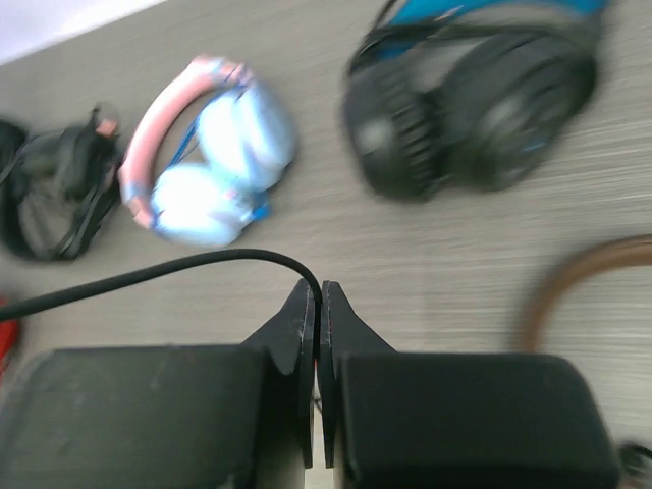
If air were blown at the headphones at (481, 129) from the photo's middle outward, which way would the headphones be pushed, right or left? Right.
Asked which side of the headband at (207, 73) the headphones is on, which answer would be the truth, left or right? Right.
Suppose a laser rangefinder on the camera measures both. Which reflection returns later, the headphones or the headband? The headband.
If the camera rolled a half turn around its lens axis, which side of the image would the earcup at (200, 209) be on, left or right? Right.
